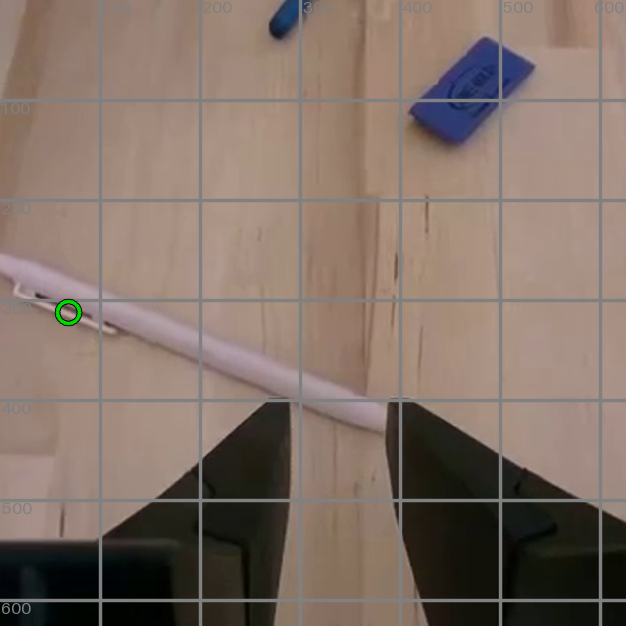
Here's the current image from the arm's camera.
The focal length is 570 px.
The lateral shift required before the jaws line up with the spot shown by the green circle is 0.085 m to the left.
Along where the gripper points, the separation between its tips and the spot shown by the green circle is 0.081 m.
